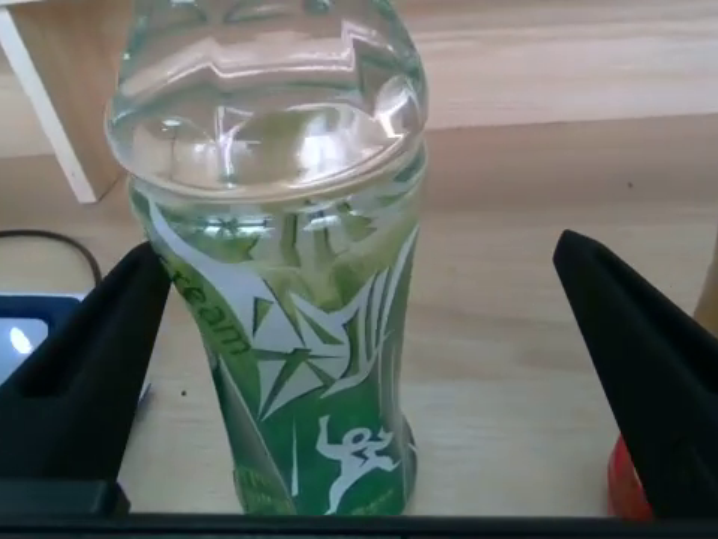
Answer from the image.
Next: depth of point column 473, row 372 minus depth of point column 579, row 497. Around 4.2 cm, I think.
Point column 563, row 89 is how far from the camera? 37.9 cm from the camera.
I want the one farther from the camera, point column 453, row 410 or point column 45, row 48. I'd go with point column 45, row 48.
